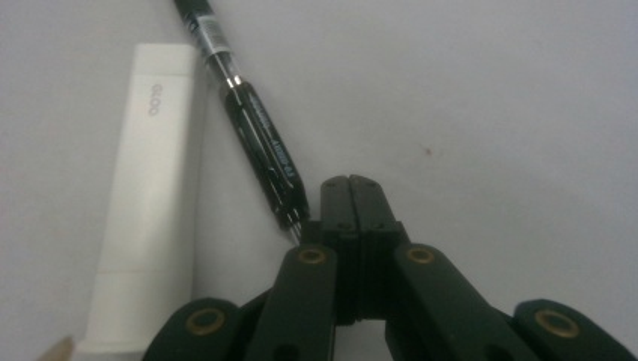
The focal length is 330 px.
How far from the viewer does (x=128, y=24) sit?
0.417ft

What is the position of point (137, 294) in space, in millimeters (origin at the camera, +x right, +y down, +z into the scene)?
(-44, 28, 80)

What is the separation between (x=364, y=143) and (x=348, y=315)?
0.208ft

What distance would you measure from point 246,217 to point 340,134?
0.149 feet

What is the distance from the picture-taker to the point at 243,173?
115 millimetres

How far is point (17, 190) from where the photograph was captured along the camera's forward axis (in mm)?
109

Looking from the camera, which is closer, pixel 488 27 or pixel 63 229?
pixel 63 229

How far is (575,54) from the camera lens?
0.135 metres

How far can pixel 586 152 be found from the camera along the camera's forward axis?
12.4 cm

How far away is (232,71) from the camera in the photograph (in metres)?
0.119

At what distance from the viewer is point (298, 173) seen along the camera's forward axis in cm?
11.3

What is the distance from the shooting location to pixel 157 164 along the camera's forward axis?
9.0 cm

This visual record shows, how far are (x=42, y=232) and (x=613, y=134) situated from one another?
8.27 inches

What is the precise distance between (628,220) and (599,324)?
40 millimetres

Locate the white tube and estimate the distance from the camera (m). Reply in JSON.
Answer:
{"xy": [151, 196], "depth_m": 0.088}

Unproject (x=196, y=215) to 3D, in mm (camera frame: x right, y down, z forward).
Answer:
(-41, 12, 111)

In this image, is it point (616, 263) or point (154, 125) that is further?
point (616, 263)

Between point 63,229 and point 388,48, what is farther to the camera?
point 388,48
